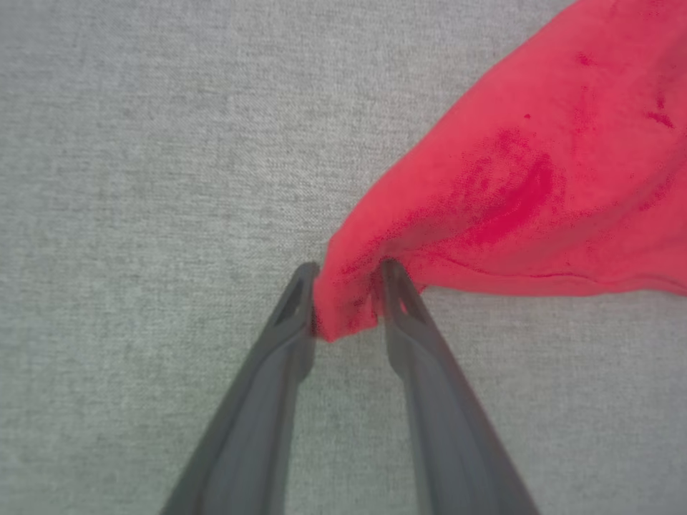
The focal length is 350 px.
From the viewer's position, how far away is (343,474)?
11.9cm

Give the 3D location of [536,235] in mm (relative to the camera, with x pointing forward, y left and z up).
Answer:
(111, -63, 7)

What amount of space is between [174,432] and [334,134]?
11.5 centimetres

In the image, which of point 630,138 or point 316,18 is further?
point 316,18

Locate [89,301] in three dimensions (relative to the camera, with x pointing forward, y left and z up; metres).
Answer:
(0.118, 0.083, -0.014)

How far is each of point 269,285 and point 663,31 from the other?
0.187 meters

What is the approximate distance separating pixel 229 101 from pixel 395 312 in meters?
0.101

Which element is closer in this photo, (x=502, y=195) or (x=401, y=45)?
(x=502, y=195)

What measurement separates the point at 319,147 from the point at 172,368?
90 millimetres

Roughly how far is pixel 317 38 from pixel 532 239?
113 mm

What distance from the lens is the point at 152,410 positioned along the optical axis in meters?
0.116

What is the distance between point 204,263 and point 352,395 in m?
0.067

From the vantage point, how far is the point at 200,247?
0.122 m

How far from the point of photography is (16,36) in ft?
0.435

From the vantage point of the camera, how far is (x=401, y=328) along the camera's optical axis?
8.0 centimetres

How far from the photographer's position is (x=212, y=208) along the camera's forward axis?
12.4cm

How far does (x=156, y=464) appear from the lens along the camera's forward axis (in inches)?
4.53

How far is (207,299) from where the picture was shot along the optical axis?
0.394 ft

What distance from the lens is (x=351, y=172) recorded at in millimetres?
128

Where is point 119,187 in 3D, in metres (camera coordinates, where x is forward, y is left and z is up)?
(0.123, 0.077, 0.024)
